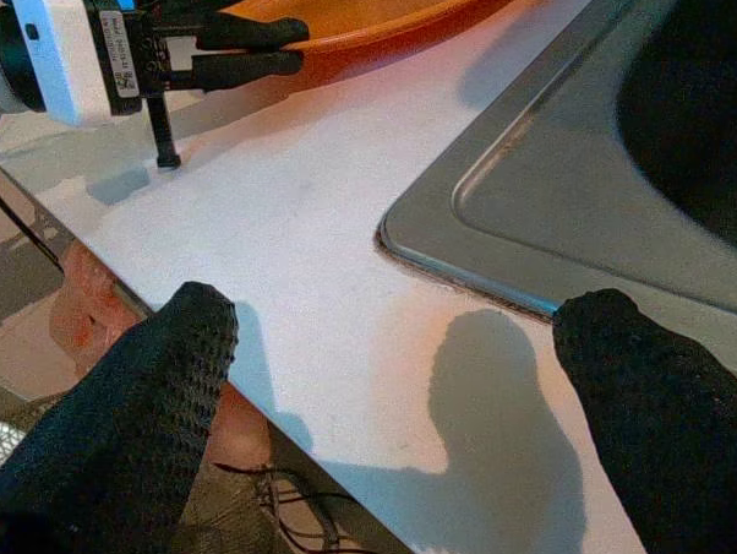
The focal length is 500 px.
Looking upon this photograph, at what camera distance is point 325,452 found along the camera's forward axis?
5.58 inches

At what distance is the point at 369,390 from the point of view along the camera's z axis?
14.9cm

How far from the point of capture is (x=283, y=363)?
169 millimetres

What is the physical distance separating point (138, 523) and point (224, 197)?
21.2 cm

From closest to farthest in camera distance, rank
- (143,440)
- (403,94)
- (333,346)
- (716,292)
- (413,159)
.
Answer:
(143,440)
(716,292)
(333,346)
(413,159)
(403,94)

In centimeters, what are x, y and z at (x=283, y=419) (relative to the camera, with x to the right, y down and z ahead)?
(-2.7, 4.5, 15.5)

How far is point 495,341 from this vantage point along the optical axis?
0.467 feet

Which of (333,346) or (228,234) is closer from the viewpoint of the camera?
(333,346)

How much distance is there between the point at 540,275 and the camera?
5.74 inches

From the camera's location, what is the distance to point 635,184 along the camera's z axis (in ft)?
0.517

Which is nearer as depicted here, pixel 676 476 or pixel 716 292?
pixel 676 476

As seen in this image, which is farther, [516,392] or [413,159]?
[413,159]

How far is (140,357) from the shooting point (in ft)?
0.230

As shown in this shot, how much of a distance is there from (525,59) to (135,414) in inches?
9.34

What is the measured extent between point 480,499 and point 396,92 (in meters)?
0.209

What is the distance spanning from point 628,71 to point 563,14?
69 mm

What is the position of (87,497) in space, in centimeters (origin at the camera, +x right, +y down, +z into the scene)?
(-3.1, 2.4, 5.4)

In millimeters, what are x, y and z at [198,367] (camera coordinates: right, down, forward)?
(-28, 15, 80)

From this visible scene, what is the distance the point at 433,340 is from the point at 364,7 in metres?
0.267

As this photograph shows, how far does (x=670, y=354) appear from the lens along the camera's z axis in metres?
0.071

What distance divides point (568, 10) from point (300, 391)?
0.236m

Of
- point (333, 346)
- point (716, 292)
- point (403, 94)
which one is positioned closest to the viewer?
point (716, 292)

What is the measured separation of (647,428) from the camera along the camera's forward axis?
0.234 ft
